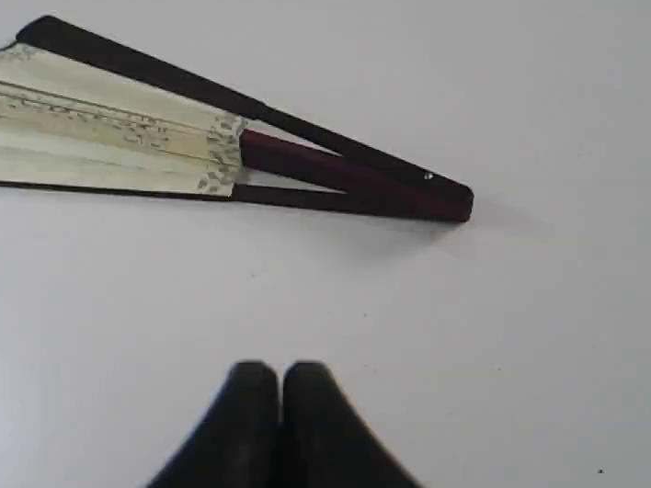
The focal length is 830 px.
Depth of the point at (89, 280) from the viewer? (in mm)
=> 449 millimeters
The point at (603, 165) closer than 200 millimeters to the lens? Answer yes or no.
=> no
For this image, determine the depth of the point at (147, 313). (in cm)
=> 43.6 centimeters
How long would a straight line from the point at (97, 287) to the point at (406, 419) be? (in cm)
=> 17.9 centimeters
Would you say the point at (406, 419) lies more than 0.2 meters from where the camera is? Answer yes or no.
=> yes
